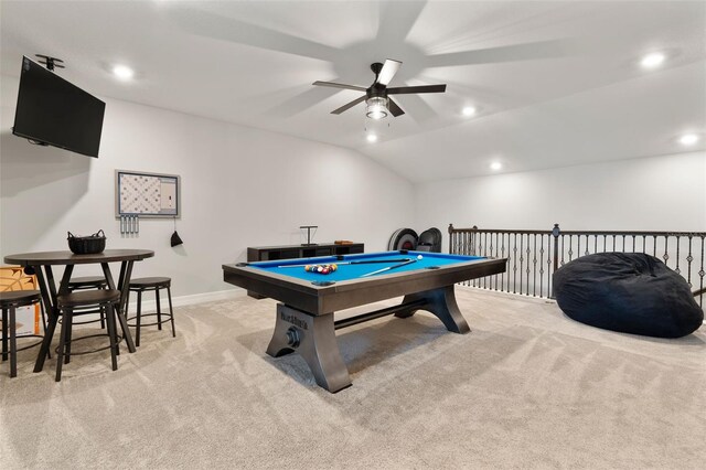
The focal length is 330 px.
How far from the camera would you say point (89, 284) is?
3.00 meters

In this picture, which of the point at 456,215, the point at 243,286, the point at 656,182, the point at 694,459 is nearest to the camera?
the point at 694,459

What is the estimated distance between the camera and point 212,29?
99.0 inches

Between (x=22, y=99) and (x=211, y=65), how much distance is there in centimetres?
144

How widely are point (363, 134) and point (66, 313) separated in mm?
4430

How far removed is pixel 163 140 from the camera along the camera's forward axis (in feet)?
13.8

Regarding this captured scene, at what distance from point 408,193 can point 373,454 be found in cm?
649

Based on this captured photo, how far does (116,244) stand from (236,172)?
177cm

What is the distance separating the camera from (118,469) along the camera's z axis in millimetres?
1419

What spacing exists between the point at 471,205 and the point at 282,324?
5.37 meters

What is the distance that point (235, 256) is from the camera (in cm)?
482

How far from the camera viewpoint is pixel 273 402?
1970 millimetres

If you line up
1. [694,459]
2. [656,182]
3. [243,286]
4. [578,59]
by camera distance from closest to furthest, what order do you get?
[694,459] → [243,286] → [578,59] → [656,182]

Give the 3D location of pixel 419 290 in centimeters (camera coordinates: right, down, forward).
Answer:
(49, 41, 243)

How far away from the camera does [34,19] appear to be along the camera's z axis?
2.38 m

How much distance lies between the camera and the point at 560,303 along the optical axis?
3672 mm

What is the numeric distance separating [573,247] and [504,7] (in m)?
4.64

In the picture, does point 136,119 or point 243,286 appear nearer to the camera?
point 243,286

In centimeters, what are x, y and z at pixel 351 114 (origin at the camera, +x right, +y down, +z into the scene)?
(-2, -164, 446)

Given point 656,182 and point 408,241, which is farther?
point 408,241

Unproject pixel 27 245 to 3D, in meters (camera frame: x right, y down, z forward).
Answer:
(-3.39, 0.11, 3.41)

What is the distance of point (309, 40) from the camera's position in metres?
2.67

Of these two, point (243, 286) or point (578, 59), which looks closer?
point (243, 286)
